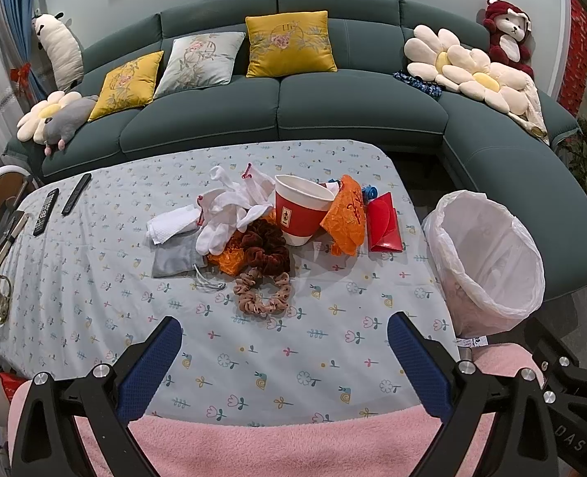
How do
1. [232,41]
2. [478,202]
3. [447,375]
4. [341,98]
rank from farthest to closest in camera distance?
[232,41]
[341,98]
[478,202]
[447,375]

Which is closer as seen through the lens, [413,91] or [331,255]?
[331,255]

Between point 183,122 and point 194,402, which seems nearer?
point 194,402

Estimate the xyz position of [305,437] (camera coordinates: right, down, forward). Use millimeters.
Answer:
(15, 204, 202)

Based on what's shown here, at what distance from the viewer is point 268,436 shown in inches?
8.02

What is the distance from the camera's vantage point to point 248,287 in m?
0.33

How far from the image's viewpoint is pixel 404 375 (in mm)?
251

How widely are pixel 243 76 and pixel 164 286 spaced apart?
1113 millimetres

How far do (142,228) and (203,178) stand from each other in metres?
0.16

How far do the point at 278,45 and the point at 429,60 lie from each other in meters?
0.82

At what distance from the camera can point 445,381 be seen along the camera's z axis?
6.2cm

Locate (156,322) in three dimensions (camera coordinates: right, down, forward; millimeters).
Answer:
(-188, 117, 301)

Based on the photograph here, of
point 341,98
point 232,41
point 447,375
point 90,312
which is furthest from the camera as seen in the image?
point 232,41

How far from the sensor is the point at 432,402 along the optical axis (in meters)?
0.07

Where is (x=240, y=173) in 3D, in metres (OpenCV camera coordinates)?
(-0.105, -0.131, 0.493)

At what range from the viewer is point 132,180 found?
51.2 cm

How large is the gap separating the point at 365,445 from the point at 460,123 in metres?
1.06

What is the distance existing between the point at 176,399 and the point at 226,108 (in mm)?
936

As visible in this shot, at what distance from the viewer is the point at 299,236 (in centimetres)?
35.8

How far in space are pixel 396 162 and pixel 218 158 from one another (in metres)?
0.99

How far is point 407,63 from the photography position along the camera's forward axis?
3.481ft

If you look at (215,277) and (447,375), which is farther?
(215,277)

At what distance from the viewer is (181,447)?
0.607ft
